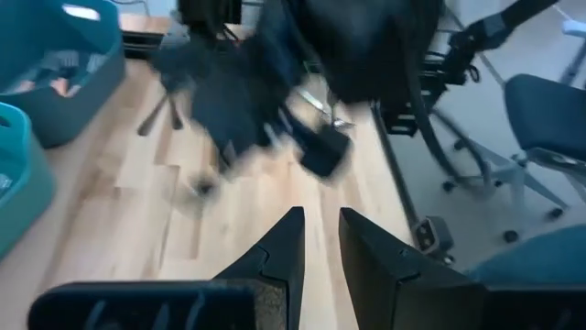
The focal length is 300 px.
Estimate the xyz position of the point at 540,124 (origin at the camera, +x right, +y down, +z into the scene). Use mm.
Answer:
(1035, -184, 1238)

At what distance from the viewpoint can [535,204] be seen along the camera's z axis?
1.62m

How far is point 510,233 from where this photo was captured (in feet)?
4.84

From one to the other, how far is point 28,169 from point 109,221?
0.11m

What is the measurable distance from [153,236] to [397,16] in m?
0.39

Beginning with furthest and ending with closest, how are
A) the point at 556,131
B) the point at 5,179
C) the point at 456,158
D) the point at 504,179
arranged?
1. the point at 456,158
2. the point at 504,179
3. the point at 556,131
4. the point at 5,179

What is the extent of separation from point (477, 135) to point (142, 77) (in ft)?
6.62

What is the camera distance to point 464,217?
1.53 meters

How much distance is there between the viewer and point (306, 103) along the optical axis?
24.28 inches

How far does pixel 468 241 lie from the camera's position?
145.4 cm

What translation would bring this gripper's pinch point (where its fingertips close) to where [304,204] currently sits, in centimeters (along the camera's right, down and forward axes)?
(0.4, 3.9, 35.8)

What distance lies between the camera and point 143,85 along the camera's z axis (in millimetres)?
577

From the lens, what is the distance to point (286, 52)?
199 millimetres

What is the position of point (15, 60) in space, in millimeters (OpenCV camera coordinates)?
(-487, -187, 511)

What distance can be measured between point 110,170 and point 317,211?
0.32 m

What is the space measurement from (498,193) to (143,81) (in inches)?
72.18

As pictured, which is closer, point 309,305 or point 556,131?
point 309,305

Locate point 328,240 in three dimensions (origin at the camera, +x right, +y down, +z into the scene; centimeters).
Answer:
(4.8, 10.7, 43.6)

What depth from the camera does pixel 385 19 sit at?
0.467 ft

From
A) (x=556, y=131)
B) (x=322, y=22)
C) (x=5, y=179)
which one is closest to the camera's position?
(x=322, y=22)

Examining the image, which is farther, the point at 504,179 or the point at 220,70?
the point at 504,179

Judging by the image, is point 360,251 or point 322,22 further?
point 322,22

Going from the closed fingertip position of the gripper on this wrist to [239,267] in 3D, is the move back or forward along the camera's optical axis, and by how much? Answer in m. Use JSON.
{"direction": "back", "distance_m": 0.046}

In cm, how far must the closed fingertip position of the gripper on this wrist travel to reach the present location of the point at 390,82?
10.0

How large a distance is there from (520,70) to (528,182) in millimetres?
1521

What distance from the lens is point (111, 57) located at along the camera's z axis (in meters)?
0.51

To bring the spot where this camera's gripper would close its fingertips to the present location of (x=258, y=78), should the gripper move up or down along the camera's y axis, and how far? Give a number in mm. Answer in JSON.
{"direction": "up", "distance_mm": 79}
